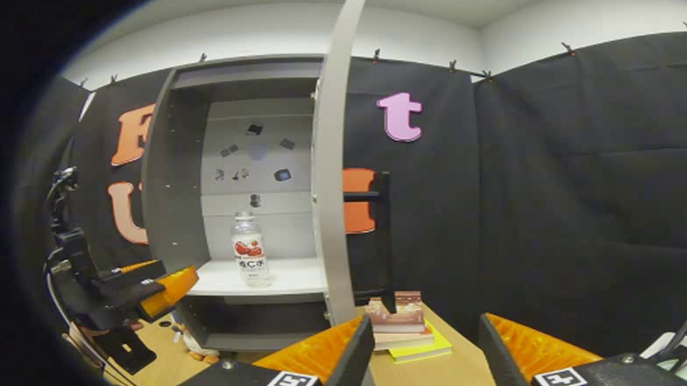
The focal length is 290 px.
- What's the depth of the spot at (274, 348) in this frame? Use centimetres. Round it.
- 65 centimetres
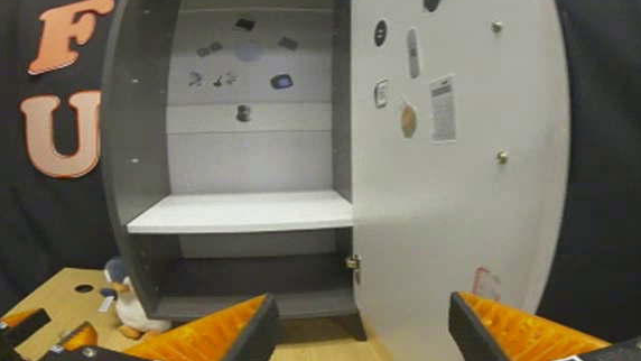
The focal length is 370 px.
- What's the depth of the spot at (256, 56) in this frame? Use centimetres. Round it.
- 79 centimetres
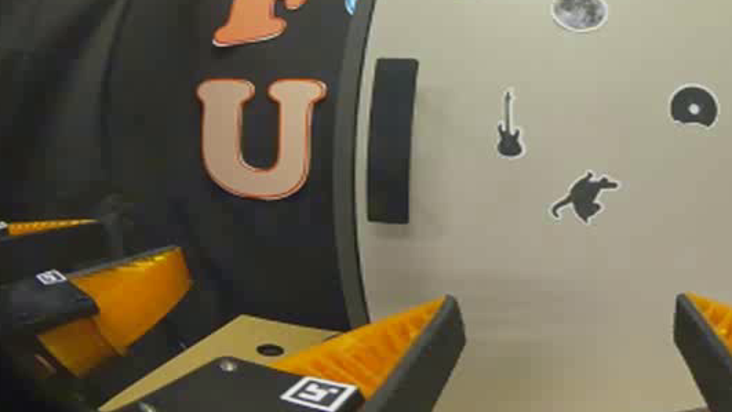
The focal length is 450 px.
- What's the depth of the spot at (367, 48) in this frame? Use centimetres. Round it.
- 33 centimetres
